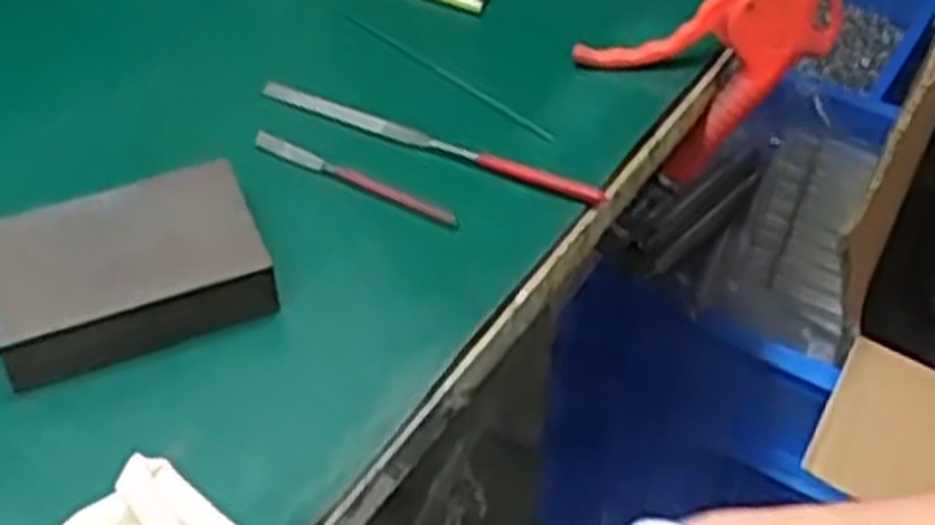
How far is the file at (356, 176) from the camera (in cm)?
50.8
